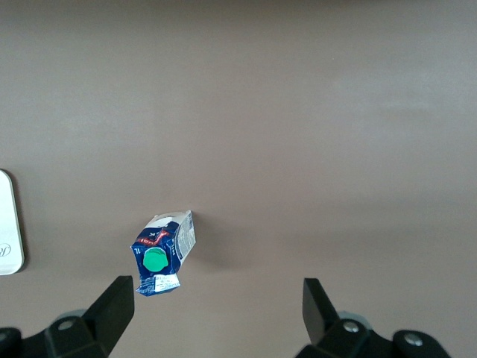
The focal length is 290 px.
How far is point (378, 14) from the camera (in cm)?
55.3
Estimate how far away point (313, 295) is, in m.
0.128
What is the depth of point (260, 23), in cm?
55.1
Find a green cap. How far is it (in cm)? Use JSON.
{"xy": [154, 261], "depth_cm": 40.1}
